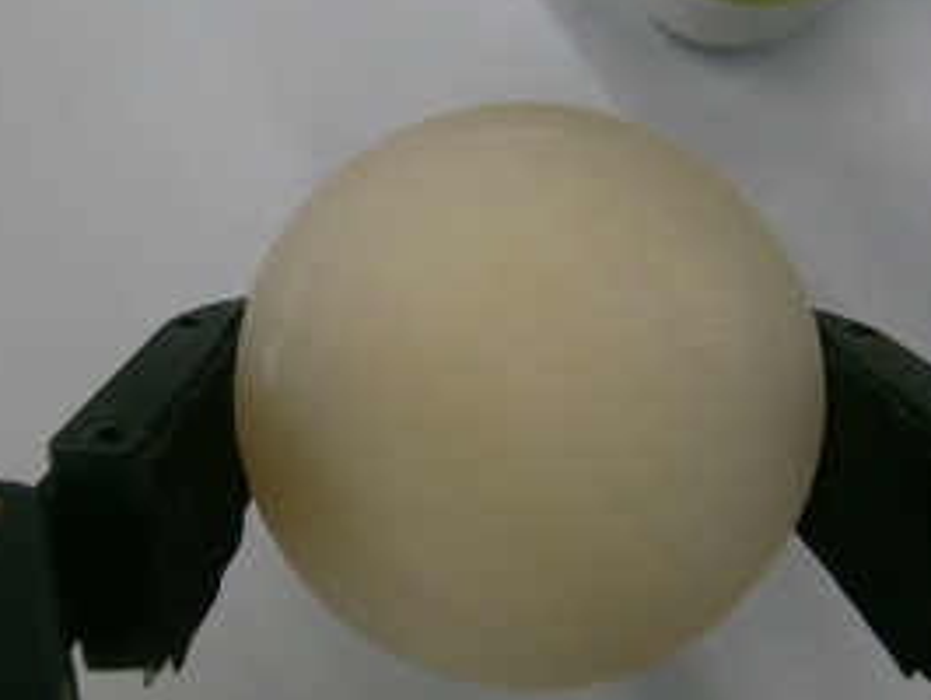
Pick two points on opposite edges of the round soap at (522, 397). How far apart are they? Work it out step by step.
True span ~ 6.2 cm
Edges: (236, 397), (820, 397)
Span in the image = 820 - 236 = 584 px
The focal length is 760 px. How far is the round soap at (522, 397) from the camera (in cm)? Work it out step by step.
Distance from the camera = focal length * true span / span in the image = 760 * 6.2 / 584 = 8.1 cm
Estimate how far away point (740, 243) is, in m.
0.079
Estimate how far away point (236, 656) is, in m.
0.154
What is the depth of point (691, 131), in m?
0.154
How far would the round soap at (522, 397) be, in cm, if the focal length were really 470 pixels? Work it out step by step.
Distance from the camera = focal length * true span / span in the image = 470 * 6.2 / 584 = 5.0 cm
